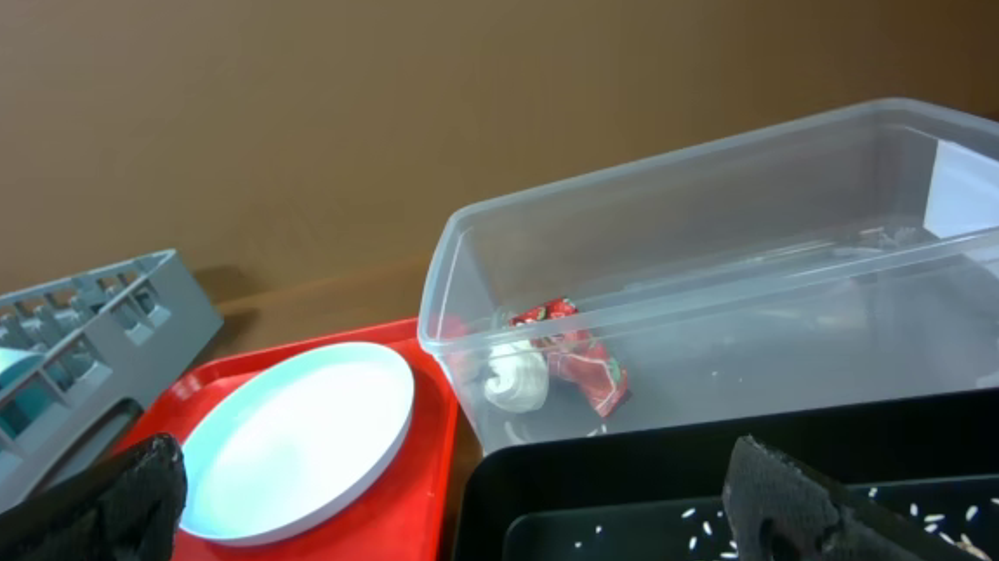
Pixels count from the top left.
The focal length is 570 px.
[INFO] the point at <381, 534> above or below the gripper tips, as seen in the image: below
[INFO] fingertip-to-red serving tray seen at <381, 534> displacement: left: 0.042 m / down: 0.203 m / forward: 0.150 m
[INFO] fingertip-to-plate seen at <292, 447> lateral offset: left: 0.120 m
